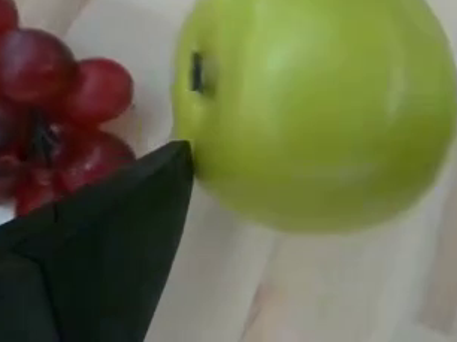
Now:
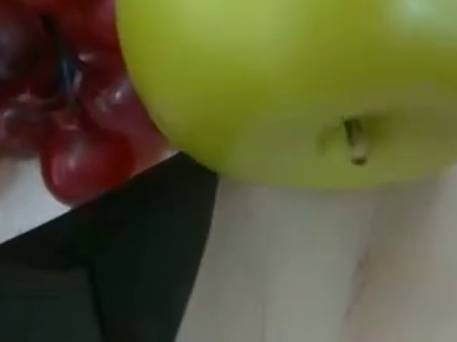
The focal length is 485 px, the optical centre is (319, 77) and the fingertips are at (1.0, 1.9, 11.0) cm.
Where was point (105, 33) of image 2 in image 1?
[76, 116]
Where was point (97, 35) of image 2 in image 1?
[70, 115]
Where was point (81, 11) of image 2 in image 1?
[59, 99]
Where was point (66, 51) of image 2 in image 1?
[42, 127]
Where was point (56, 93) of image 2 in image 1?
[31, 158]
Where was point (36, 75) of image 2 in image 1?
[14, 143]
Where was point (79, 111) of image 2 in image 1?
[53, 174]
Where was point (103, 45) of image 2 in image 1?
[74, 124]
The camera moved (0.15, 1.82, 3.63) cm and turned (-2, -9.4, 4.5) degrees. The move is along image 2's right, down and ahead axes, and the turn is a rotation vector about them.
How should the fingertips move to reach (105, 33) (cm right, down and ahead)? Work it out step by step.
Same point in image 1: (76, 116)
Lens distortion: small
Corrected for the turn = (76, 116) rotated by (2, 9.4, -4.5) degrees = (172, 112)
Shift in y = 112 - 33 = 79 px
Pixels from centre = 112 - 77 = 35 px
Depth = (focal length · move down - pixels from centre · move ahead) / shift = (485 · 1.82 - 35 · 3.63) / 79 = (882.7 - 127.05) / 79 = 755.65 / 79 = 9.6 cm
Right of the camera = (x - centre x) · depth / focal length = (105 - 319) · 9.6 / 485 = -4.2 cm
Down from the camera = (y - centre y) · depth / focal length = (33 - 77) · 9.6 / 485 = -0.9 cm
From the fingertips = (right, down, depth) - fingertips = (-4.2, -0.9, 9.6) - (1.0, 1.9, 11.0) = (-5.2, -2.8, -1.4) cm
Between the fingers? no
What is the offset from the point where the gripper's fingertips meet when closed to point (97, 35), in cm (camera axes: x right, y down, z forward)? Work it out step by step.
Same point in image 1: (70, 115)
Lens distortion: small
Corrected for the turn = (70, 115) rotated by (2, 9.4, -4.5) degrees = (167, 111)
Shift in y = 111 - 35 = 76 px
Pixels from centre = 111 - 77 = 34 px
Depth = (focal length · move down - pixels from centre · move ahead) / shift = (485 · 1.82 - 34 · 3.63) / 76 = (882.7 - 123.42) / 76 = 759.28 / 76 = 10.0 cm
Right of the camera = (x - centre x) · depth / focal length = (97 - 319) · 10.0 / 485 = -4.6 cm
Down from the camera = (y - centre y) · depth / focal length = (35 - 77) · 10.0 / 485 = -0.9 cm
From the fingertips = (right, down, depth) - fingertips = (-4.6, -0.9, 10.0) - (1.0, 1.9, 11.0) = (-5.6, -2.8, -1.0) cm
Between the fingers? no
